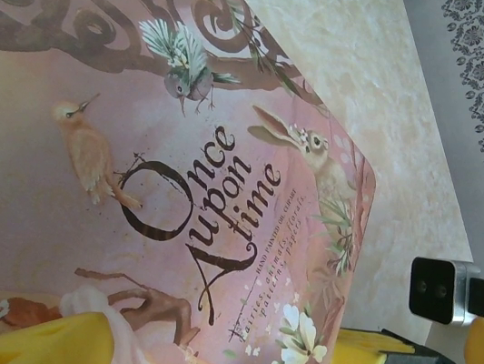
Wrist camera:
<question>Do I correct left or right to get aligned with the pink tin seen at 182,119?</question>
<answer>Left.</answer>
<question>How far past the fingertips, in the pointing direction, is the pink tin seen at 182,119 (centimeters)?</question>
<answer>Approx. 7 centimeters.</answer>
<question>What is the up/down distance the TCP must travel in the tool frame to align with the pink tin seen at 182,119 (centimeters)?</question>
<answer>4 centimeters up.</answer>
